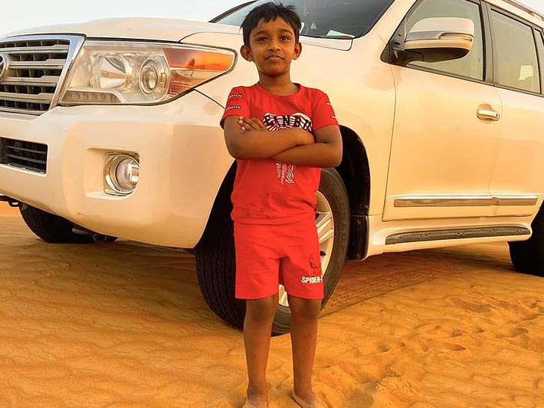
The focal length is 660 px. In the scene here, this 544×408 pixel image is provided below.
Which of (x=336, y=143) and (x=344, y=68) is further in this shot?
(x=344, y=68)

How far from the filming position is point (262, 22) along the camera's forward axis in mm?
2327

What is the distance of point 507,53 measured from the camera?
4.82 m

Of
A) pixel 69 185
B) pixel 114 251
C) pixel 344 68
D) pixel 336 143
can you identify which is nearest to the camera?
pixel 336 143

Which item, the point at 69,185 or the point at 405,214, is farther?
the point at 405,214

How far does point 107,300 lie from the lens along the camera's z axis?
360 cm

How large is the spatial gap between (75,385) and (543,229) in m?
4.10

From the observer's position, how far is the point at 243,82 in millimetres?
2845

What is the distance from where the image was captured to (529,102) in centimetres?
483

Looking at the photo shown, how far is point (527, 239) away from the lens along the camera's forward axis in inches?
213

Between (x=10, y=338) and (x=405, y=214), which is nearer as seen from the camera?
(x=10, y=338)

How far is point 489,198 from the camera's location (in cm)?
456

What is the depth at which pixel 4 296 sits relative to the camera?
347 centimetres

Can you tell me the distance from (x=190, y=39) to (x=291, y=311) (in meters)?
1.21

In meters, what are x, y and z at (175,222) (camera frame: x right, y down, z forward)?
(-0.40, 0.08, 2.76)

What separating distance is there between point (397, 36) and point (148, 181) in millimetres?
1796

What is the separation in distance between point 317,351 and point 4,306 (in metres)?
1.59

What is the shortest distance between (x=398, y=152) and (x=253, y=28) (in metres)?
1.58

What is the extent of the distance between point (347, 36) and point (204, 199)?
1.46 meters

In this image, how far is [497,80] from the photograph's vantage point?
15.1ft

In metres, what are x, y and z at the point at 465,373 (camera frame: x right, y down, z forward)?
(0.92, 0.81, 3.18)

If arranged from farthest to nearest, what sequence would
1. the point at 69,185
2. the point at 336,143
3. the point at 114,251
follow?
the point at 114,251, the point at 69,185, the point at 336,143

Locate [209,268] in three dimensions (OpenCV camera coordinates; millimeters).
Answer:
(-285, 295, 3020)
